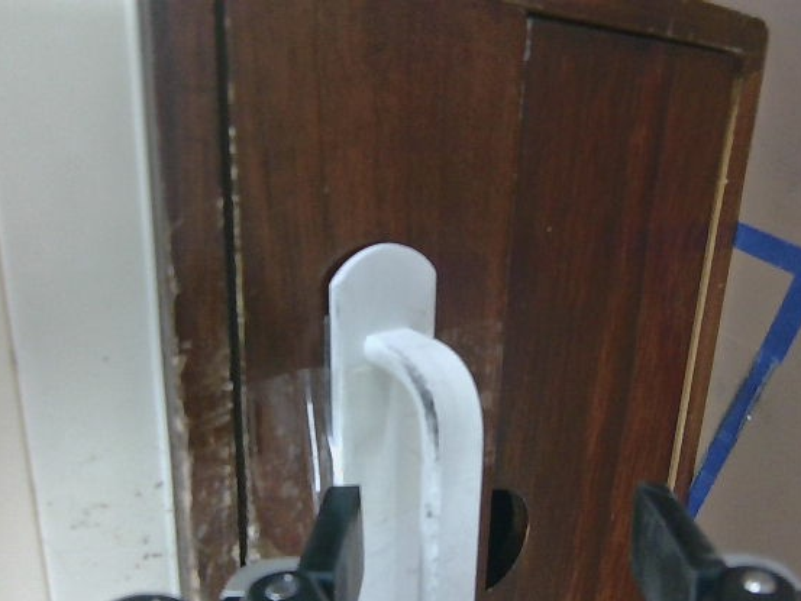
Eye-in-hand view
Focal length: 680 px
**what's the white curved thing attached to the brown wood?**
it's a handle.

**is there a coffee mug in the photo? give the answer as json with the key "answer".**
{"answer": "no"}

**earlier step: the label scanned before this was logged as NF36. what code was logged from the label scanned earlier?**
the label was logged as NF36.

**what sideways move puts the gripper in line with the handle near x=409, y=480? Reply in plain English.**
The lateral move that lines the hand up with the handle near x=409, y=480 is 0.022 m left.

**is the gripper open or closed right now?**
it's open

